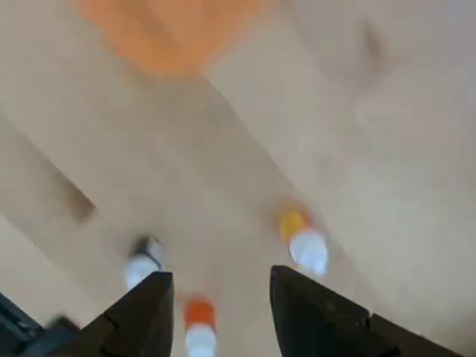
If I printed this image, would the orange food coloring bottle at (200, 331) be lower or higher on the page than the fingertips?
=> lower
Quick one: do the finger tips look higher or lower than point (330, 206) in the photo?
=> lower
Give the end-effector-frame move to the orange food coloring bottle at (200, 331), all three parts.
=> left by 0.2 centimeters; down by 8.9 centimeters; forward by 9.2 centimeters
